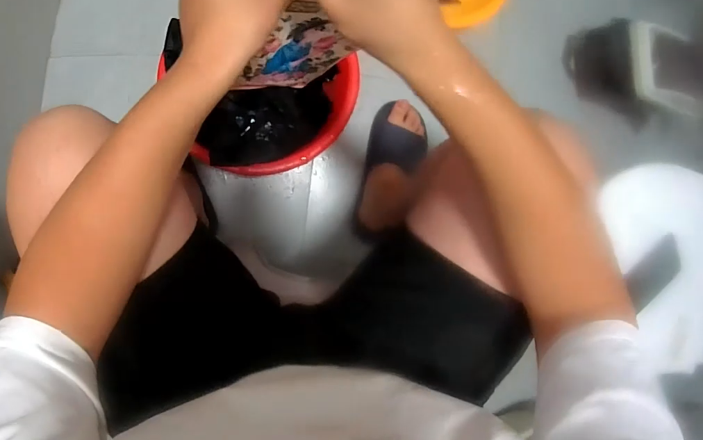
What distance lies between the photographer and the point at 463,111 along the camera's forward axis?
0.28 m

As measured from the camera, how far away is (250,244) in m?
0.82

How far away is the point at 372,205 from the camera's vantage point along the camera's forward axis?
2.569 ft

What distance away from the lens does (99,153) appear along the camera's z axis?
0.866ft

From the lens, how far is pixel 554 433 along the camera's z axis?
25.1 cm

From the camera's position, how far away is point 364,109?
0.94 metres

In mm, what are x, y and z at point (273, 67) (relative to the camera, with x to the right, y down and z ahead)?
(-82, -169, 446)

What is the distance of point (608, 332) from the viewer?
289 millimetres

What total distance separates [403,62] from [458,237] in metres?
0.20

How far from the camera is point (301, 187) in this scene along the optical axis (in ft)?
2.92

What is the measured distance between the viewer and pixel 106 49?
69.2 cm

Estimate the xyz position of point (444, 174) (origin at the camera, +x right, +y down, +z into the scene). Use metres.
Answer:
(0.095, -0.047, 0.429)

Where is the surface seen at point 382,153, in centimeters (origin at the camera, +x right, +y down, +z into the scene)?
(5.9, -12.5, 80.3)
